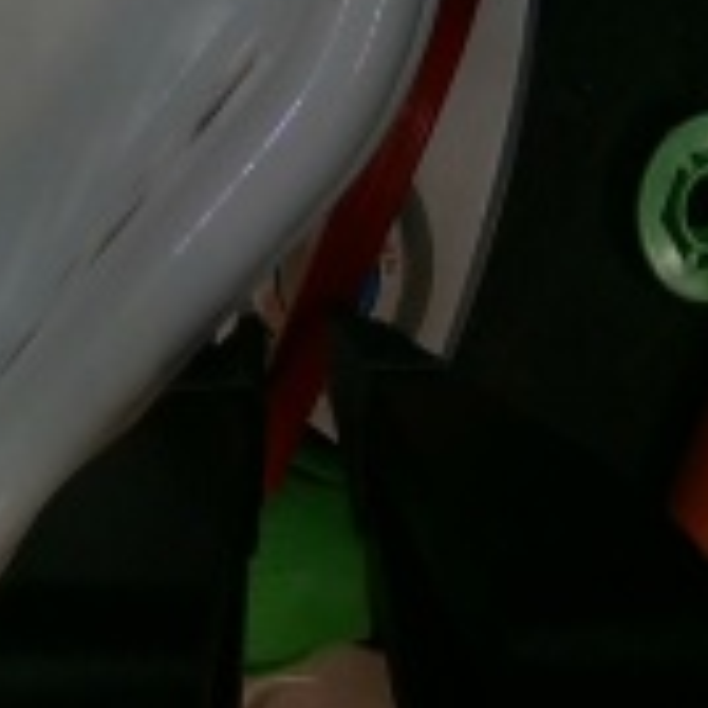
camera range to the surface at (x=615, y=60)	21 cm
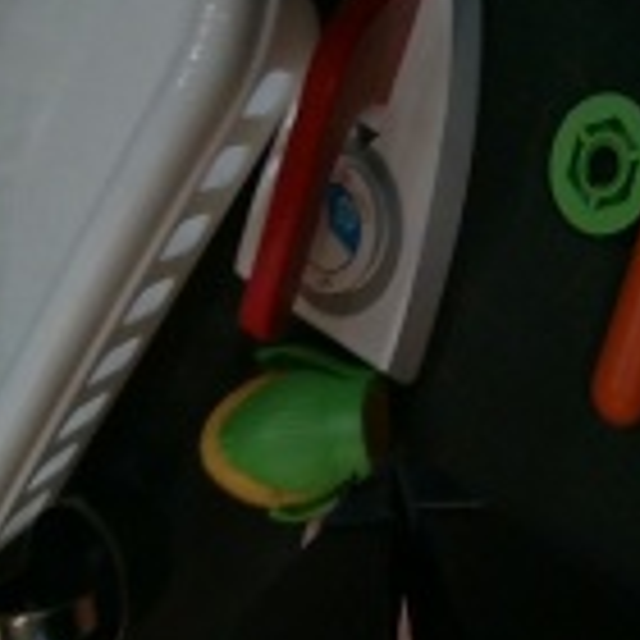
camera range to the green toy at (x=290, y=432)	27 cm
